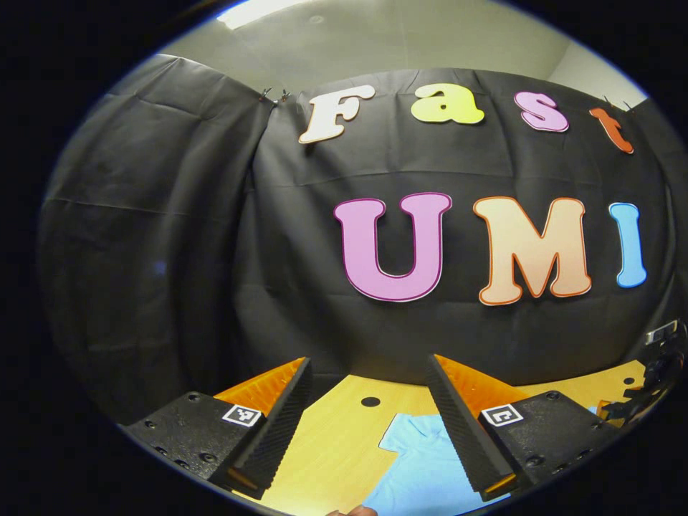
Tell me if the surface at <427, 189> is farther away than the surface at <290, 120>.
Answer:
No.
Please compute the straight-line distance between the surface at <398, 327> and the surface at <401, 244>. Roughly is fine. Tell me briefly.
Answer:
That's roughly 25 cm.
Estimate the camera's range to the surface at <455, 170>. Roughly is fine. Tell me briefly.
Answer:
51 cm or so.
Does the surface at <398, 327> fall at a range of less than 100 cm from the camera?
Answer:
Yes.
